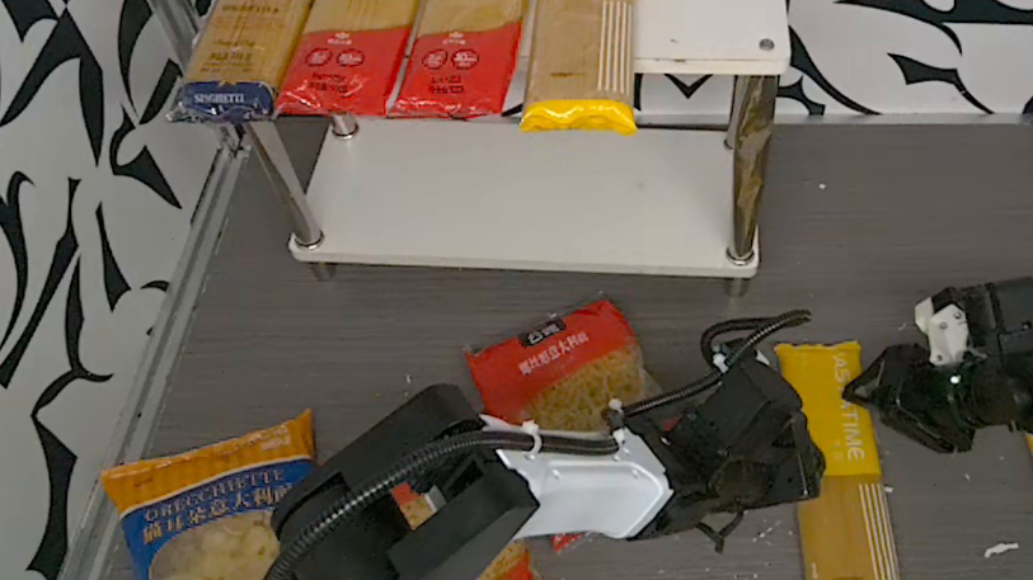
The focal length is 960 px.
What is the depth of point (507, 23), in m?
0.795
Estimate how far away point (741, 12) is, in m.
0.839
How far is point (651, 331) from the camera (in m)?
1.015
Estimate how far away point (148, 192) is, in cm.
110.1
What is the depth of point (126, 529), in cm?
85.7
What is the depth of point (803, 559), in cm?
87.8
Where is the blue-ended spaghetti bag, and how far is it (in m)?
(254, 15), 0.801 m
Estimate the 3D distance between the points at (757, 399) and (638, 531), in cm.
13.0
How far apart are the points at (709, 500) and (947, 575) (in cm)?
29.4
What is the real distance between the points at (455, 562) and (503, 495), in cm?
4.3
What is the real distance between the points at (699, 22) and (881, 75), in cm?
48.5
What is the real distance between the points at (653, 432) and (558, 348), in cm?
27.2
